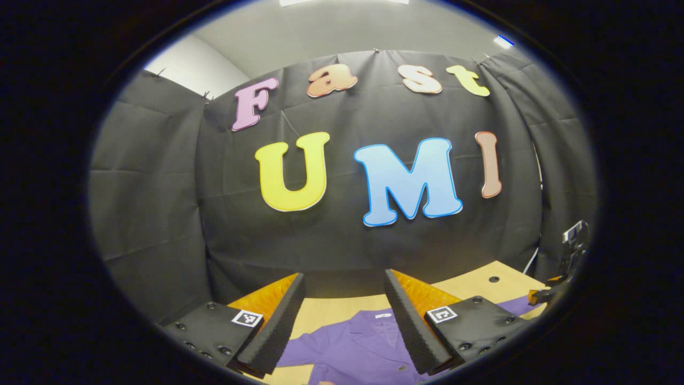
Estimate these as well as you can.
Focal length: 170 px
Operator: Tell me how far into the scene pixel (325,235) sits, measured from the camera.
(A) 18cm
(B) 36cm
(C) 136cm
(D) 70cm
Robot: D
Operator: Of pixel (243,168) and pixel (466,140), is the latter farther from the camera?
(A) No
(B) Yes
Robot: A
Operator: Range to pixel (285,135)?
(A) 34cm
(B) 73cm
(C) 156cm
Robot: B
